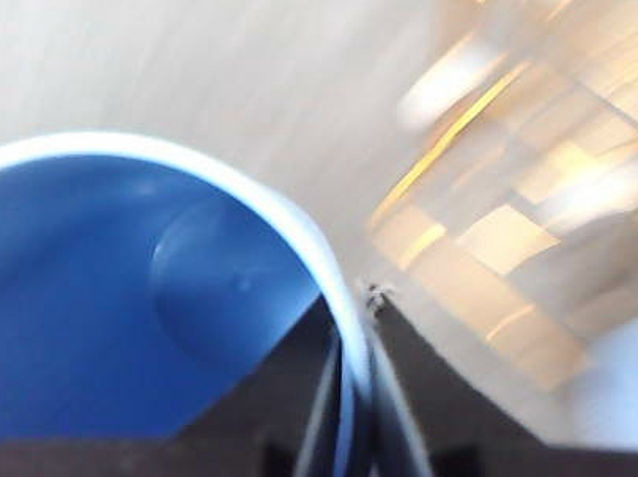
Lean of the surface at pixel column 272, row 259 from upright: 58°
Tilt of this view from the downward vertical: 21°
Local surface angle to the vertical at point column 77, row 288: 13°
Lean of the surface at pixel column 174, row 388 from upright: 38°
